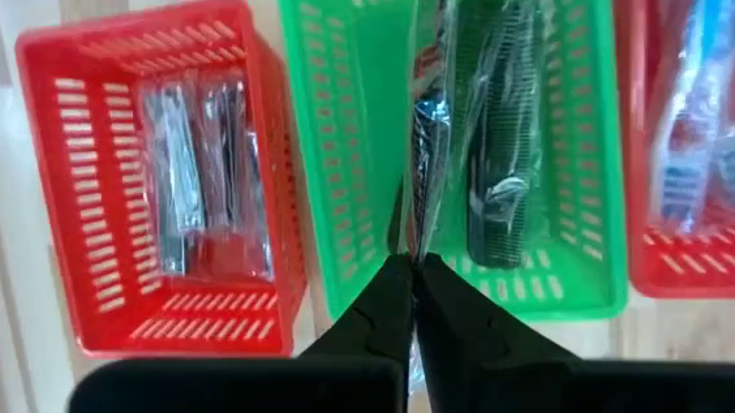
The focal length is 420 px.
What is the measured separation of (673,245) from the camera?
0.558 feet

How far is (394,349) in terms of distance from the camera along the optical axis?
0.198 feet

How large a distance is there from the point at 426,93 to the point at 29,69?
18.8cm

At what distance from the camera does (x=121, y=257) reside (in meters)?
0.228

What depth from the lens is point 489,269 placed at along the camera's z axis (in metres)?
0.189

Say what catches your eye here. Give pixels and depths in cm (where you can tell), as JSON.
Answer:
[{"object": "clear wrapped packet", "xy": [428, 119]}, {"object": "green basket", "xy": [345, 159], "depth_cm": 19.4}, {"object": "dark comb", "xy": [497, 133], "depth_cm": 18.2}, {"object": "red basket", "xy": [73, 198], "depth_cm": 20.4}]

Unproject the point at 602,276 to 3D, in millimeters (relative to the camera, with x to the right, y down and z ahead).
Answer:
(88, 26, 156)

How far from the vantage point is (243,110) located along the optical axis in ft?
0.715

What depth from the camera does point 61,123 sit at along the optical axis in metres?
0.200

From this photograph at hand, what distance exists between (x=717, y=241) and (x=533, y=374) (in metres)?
0.176

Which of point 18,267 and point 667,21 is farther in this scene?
point 18,267

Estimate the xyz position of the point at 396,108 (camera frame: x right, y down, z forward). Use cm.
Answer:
(1.5, -4.8, 20.8)

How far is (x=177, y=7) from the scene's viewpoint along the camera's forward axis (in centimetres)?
16.9

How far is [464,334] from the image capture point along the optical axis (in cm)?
6.5

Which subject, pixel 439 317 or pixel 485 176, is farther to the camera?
pixel 485 176

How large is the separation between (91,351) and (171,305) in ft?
0.146

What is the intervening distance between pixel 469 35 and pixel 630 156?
0.274 feet

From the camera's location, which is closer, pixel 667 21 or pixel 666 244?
pixel 667 21
